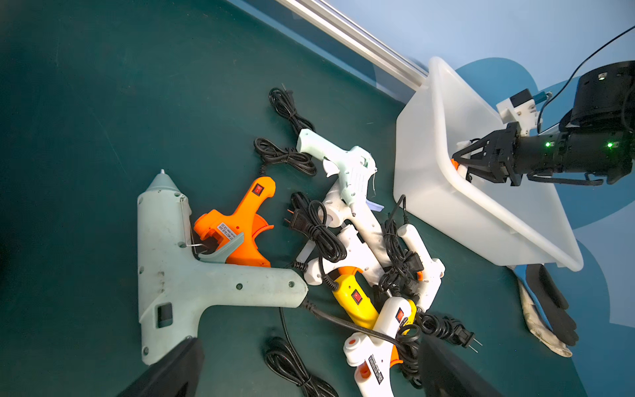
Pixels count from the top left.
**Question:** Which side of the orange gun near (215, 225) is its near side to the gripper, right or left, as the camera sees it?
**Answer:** Right

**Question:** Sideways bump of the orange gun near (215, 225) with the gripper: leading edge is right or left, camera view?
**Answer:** Left

